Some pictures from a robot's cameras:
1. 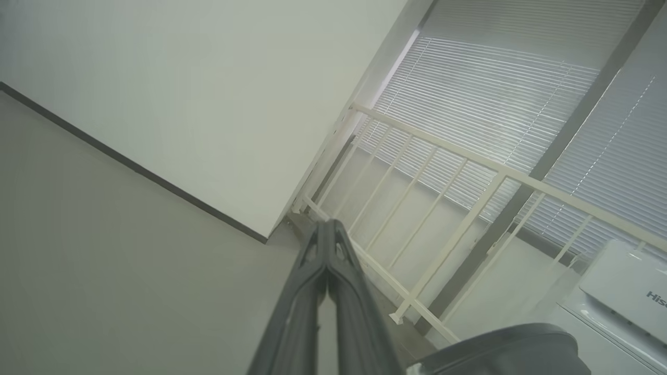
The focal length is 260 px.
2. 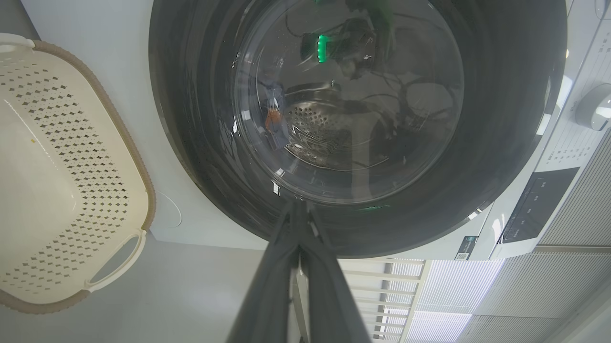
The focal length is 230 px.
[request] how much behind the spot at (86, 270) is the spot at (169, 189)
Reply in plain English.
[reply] The spot at (169, 189) is farther from the camera than the spot at (86, 270) by 0.13 m.
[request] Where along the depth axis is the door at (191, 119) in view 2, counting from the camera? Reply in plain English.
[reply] As far as I can tell, the door at (191, 119) in view 2 is 0.31 m from the camera.
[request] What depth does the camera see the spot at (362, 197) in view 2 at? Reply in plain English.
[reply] The spot at (362, 197) in view 2 is at a depth of 0.36 m.
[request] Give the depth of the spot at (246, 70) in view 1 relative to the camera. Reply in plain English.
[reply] The spot at (246, 70) in view 1 sits 1.21 m from the camera.
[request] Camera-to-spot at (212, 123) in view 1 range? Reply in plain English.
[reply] Looking through the camera, the spot at (212, 123) in view 1 is about 1.26 m away.
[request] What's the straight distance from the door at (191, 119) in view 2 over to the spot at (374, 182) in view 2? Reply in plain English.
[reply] Taking depth into account, the door at (191, 119) in view 2 and the spot at (374, 182) in view 2 are 0.27 m apart.
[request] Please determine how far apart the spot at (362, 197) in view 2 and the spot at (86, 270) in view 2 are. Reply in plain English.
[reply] The spot at (362, 197) in view 2 and the spot at (86, 270) in view 2 sit about 0.41 m from each other.
